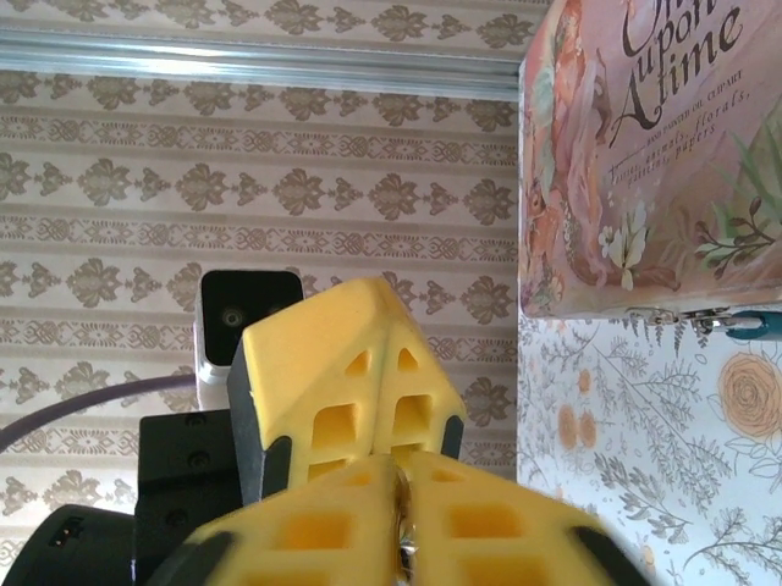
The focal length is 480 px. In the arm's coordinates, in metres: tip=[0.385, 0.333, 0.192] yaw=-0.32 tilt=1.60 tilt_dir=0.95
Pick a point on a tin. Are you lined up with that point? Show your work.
Tin: pixel (649, 159)
Where the gripper would land if it went straight down: (400, 474)
Error right in the picture ≈ 0.079 m
Error up in the picture ≈ 0.086 m
Picture right, in the arm's axes = (cos(yaw), sin(yaw)) = (cos(-0.32), sin(-0.32)) = (0.949, -0.315)
Picture up, in the arm's axes = (-sin(yaw), cos(yaw)) = (0.315, 0.949)
Move = error right · picture right + error up · picture up = 0.079 · (0.949, -0.315) + 0.086 · (0.315, 0.949) = (0.102, 0.057) m
Target = tip + move = (0.385, 0.333) + (0.102, 0.057) = (0.487, 0.390) m
Length of the move = √(0.102² + 0.057²) = 0.117 m
Lined up (within 0.02 m)? 0.117 ≥ 0.02, so no
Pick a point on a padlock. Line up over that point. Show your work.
Padlock: pixel (760, 324)
Where the gripper would land if it went straight down: (400, 474)
Error right in the picture ≈ 0.023 m
Error up in the picture ≈ 0.080 m
Picture right, in the arm's axes = (cos(yaw), sin(yaw)) = (cos(-0.32), sin(-0.32)) = (0.949, -0.315)
Picture up, in the arm's axes = (-sin(yaw), cos(yaw)) = (0.315, 0.949)
Move = error right · picture right + error up · picture up = 0.023 · (0.949, -0.315) + 0.080 · (0.315, 0.949) = (0.047, 0.069) m
Target = tip + move = (0.385, 0.333) + (0.047, 0.069) = (0.432, 0.402) m
Length of the move = √(0.047² + 0.069²) = 0.083 m
Lined up before the move (within 0.02 m)? 0.083 ≥ 0.02, so no
